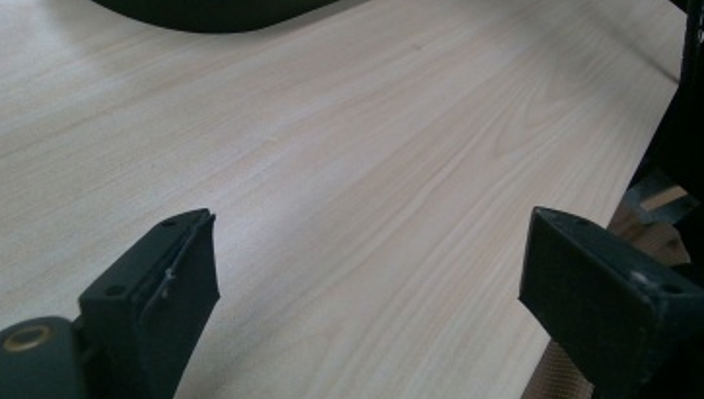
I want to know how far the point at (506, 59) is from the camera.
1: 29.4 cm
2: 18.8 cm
1
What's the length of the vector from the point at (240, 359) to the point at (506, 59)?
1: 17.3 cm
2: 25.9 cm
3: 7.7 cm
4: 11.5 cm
2
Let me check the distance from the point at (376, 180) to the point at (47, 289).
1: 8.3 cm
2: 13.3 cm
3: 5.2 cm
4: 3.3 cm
2
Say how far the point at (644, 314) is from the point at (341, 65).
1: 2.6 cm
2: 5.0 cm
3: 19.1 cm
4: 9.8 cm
3
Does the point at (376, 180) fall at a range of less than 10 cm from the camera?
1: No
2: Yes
1
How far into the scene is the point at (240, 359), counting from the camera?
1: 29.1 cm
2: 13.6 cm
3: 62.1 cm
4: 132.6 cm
2
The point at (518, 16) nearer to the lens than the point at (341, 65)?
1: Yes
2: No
2
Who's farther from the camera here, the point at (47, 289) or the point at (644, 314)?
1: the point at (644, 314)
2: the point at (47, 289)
2
